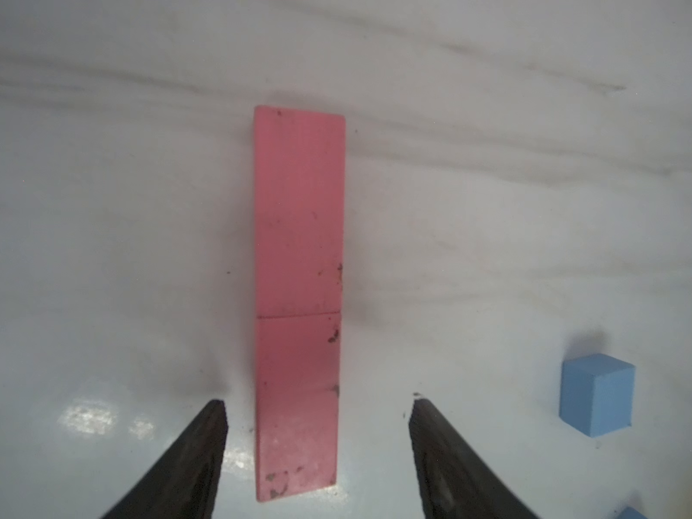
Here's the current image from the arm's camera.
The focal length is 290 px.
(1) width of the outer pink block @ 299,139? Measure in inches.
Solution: About 1.1 inches.
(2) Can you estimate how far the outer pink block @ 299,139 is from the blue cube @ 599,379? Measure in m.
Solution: About 0.170 meters.
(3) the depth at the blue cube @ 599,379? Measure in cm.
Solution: About 13.7 centimeters.
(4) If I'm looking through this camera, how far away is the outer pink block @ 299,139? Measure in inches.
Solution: About 3.4 inches.
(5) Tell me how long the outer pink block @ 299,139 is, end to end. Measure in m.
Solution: About 0.117 meters.
